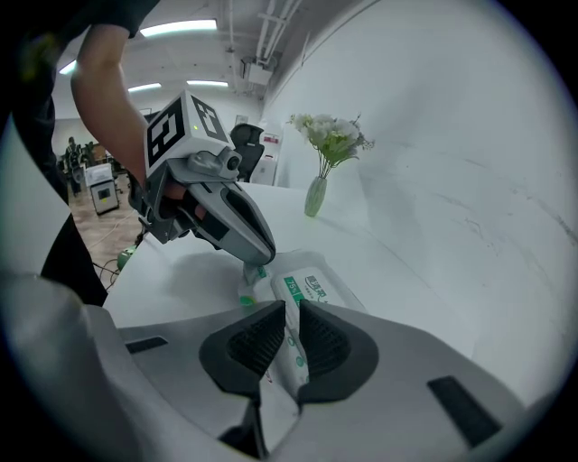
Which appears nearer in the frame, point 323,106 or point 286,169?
point 323,106

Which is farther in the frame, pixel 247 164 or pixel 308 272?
pixel 247 164

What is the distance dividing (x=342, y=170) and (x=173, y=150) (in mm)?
669

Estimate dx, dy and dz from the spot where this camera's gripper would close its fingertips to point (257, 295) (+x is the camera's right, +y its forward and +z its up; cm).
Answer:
(-2.7, 2.5, -1.3)

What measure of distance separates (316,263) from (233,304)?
123 millimetres

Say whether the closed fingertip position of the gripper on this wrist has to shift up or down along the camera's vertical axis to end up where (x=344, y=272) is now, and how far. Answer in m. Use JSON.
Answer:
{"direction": "down", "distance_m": 0.031}

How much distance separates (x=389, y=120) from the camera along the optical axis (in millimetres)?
357

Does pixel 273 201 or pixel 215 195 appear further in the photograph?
pixel 273 201

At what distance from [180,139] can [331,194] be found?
68.5cm

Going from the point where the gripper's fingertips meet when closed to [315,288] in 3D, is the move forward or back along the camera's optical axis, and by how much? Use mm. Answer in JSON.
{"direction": "forward", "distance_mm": 40}

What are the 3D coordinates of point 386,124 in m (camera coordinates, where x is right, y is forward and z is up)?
(0.360, 0.375, 0.403)

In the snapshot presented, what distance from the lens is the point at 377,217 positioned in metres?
0.438

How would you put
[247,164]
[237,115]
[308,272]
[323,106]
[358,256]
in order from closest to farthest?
1. [308,272]
2. [358,256]
3. [323,106]
4. [247,164]
5. [237,115]

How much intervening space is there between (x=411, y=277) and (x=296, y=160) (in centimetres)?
123.8

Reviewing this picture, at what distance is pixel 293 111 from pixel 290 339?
1917 millimetres

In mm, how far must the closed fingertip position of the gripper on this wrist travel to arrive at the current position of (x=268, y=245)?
58

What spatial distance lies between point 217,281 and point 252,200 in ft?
0.414

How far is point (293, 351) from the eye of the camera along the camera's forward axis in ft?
0.293

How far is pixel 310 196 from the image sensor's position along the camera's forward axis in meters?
0.451

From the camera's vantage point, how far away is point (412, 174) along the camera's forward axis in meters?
0.318

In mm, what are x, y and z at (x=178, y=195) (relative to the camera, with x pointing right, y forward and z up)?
(-112, 112, 36)

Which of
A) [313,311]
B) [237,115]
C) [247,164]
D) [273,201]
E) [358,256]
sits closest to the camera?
[313,311]

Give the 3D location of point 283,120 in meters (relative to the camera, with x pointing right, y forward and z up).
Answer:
(-0.107, 1.672, 1.620)

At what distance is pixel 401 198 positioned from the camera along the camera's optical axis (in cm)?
35.7

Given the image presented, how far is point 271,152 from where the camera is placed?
1.730m

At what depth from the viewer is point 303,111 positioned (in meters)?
1.031

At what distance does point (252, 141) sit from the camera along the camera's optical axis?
1.249 metres
